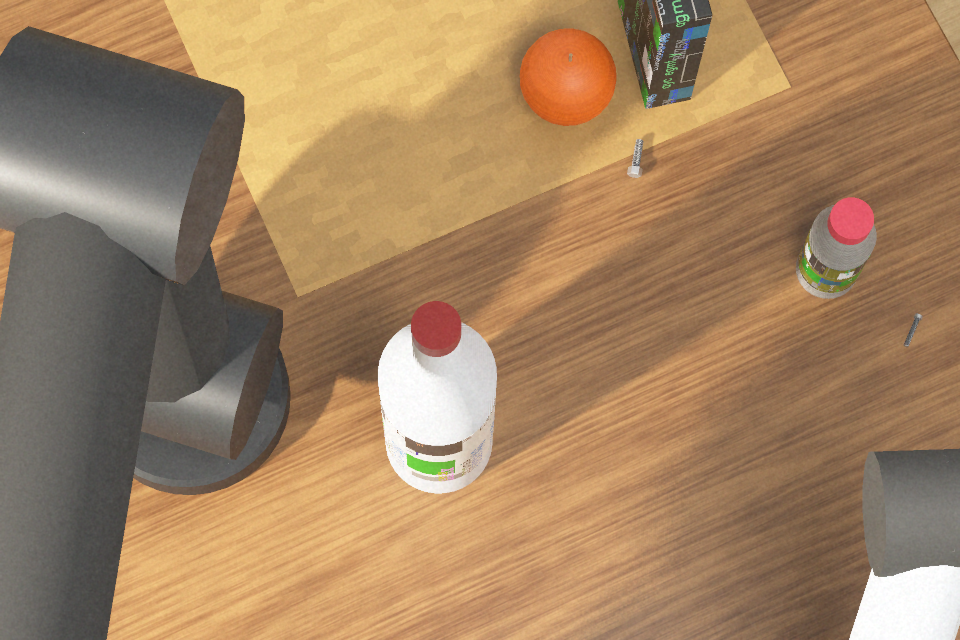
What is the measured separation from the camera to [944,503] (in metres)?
1.29

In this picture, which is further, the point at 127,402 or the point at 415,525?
the point at 415,525

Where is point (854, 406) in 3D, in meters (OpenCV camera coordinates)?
(0.268, 0.062, 1.729)

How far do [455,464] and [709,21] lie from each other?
34.8 centimetres

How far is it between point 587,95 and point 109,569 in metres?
0.62

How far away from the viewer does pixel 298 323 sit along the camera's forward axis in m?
1.74

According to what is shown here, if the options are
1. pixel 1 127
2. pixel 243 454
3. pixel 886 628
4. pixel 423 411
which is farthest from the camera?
pixel 243 454

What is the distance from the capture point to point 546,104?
1.74 m

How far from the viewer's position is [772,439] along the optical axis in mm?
1722

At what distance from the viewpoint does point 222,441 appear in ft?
5.18

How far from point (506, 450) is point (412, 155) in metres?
0.23

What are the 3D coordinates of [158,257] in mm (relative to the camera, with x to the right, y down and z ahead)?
(-165, -32, 1237)

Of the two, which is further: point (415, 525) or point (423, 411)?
point (415, 525)

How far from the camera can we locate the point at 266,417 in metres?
1.69

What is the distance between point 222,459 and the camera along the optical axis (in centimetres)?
167.8

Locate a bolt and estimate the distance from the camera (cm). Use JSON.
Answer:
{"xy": [635, 166], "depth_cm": 176.7}

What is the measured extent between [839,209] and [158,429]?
48.3 centimetres

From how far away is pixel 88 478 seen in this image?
1240 millimetres
